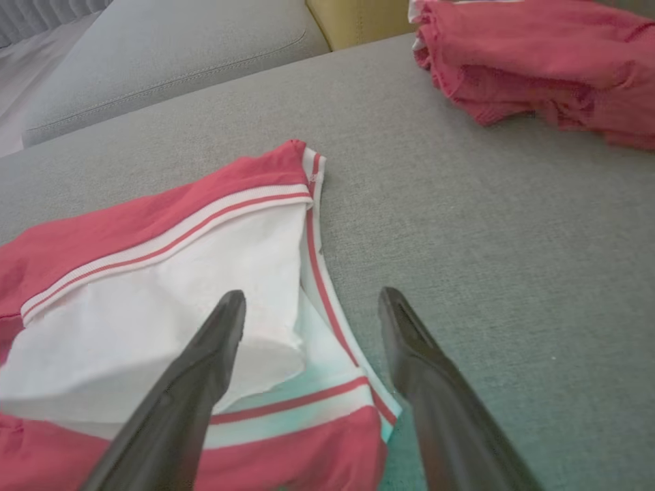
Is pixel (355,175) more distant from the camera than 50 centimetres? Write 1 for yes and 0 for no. 0
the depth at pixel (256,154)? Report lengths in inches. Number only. 9.9
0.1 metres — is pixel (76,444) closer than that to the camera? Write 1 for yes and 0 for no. 0
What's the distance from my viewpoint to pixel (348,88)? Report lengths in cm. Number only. 29.9
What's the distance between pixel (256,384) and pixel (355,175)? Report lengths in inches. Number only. 5.6
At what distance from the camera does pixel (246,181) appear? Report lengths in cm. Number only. 19.9
